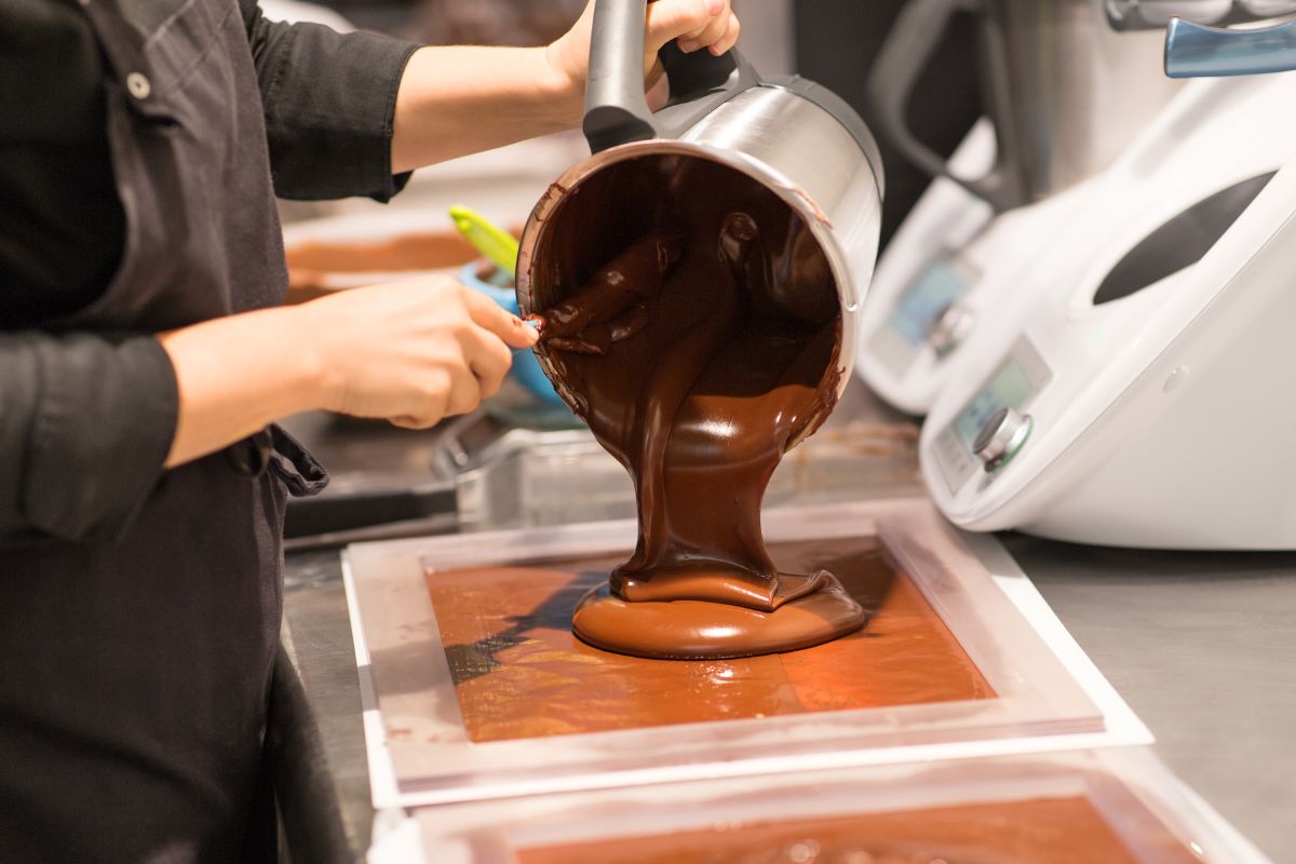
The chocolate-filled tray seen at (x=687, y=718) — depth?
~113.6 cm.
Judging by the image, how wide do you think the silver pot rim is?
~14.8 cm.
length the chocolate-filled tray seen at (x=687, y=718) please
~35.2 cm.
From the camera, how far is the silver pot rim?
~107.2 cm.
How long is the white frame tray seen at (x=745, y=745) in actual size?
~35.8 cm.
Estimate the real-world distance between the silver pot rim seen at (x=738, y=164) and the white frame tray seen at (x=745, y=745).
~27.3 cm.
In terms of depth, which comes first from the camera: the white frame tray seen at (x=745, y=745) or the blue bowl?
The white frame tray.
